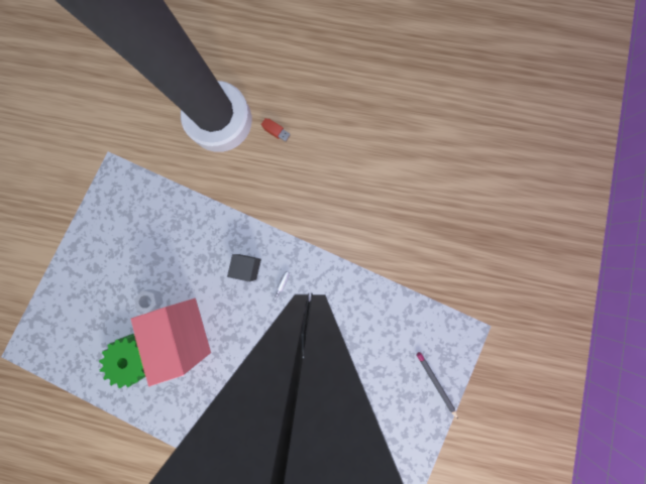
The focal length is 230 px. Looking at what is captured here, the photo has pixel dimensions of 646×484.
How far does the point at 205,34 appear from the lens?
336 mm

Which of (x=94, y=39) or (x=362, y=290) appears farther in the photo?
(x=94, y=39)

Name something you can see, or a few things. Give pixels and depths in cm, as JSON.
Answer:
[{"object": "pencil", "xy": [436, 383], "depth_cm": 28.9}, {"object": "plug", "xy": [282, 283], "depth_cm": 30.0}, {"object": "gear", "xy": [120, 363], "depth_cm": 28.9}, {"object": "nut", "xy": [143, 300], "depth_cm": 30.7}, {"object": "block", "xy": [243, 267], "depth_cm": 28.3}]

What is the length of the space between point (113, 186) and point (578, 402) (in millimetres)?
668

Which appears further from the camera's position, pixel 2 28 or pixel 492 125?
pixel 2 28

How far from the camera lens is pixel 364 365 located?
11.79 inches

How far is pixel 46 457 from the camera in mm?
302

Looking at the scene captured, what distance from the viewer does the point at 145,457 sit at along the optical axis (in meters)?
0.299

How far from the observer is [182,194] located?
32.1cm

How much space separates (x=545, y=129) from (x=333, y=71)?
0.298 metres

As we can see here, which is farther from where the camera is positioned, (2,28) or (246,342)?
(2,28)

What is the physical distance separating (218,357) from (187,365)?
0.053m

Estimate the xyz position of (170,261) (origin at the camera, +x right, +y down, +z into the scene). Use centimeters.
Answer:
(-20.6, 2.6, 31.5)

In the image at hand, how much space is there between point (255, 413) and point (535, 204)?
39.7 cm

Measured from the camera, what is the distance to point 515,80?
320 millimetres

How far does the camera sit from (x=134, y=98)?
1.089ft

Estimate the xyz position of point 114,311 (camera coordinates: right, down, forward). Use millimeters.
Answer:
(-278, 92, 312)

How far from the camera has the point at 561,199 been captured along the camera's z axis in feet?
1.008
